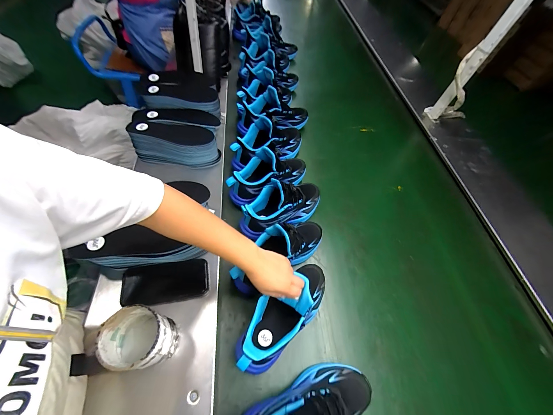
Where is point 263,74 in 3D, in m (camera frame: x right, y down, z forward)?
(-0.043, -0.441, 0.787)

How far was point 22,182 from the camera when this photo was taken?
19.5 cm

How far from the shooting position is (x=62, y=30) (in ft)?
4.137

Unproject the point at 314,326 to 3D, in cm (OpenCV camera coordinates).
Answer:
(8.0, 25.3, 50.5)

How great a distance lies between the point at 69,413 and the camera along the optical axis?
310 millimetres

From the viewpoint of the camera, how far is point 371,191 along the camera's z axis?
0.733 m

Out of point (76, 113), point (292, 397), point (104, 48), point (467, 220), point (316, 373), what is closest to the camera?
point (292, 397)

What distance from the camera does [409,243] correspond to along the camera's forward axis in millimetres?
649

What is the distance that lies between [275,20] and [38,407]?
156.6cm

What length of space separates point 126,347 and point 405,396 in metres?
0.520

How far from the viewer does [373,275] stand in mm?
588

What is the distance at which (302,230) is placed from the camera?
570 millimetres

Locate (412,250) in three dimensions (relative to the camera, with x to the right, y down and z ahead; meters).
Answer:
(0.367, 0.116, 0.640)

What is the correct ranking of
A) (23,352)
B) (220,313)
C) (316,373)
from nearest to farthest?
(23,352), (316,373), (220,313)

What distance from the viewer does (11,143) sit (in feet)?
0.654

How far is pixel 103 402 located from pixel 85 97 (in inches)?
81.21

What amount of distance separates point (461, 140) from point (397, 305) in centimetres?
71.9

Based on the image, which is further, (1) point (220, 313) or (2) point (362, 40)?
(2) point (362, 40)

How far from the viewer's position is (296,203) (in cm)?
57.7

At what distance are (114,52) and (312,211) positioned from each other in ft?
4.472

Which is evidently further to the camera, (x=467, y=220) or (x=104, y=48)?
(x=104, y=48)

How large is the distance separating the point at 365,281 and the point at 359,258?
0.058m
